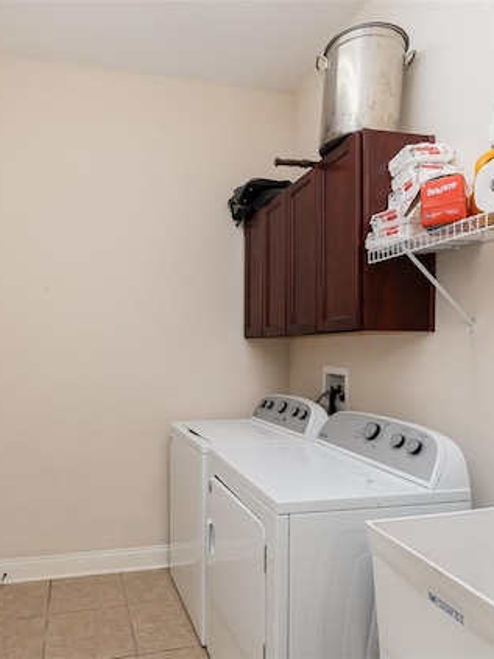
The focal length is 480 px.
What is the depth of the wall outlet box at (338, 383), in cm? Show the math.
Endpoints: (338, 366), (336, 411)
Physical span ~ 23.2 cm
Apparent span = sqrt((338 - 336)**2 + (411 - 366)**2) = 45 px
Distance = focal length * physical span / apparent span = 480 * 23.2 / 45 = 247.5 cm
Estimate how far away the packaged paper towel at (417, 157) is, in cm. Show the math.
Endpoints: (387, 167), (454, 150)
Physical span ~ 22.7 cm
Apparent span = sqrt((454 - 387)**2 + (167 - 150)**2) = 69 px
Distance = focal length * physical span / apparent span = 480 * 22.7 / 69 = 157.9 cm
